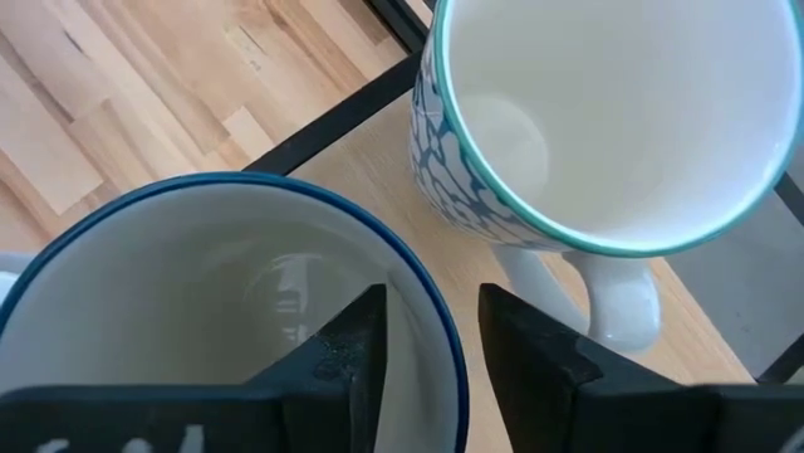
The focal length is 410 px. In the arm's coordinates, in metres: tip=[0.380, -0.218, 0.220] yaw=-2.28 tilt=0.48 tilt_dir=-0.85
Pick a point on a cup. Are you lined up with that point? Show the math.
Cup: pixel (604, 121)
Going straight down, the gripper lands at: (435, 297)
Offset right in the picture ≈ 0.063 m
Offset up in the picture ≈ 0.058 m
Picture right, in the arm's axes = (cos(yaw), sin(yaw)) = (cos(-2.28), sin(-2.28)) = (-0.651, -0.759)
Picture up, in the arm's axes = (-sin(yaw), cos(yaw)) = (0.759, -0.651)
Move = offset right · picture right + offset up · picture up = 0.063 · (-0.651, -0.759) + 0.058 · (0.759, -0.651) = (0.003, -0.086) m
Goal = tip + move = (0.380, -0.218) + (0.003, -0.086) = (0.383, -0.304) m
Distance to move = √(0.003² + (-0.086)²) = 0.086 m
Lined up (within 0.02 m)? 0.086 ≥ 0.02, so no
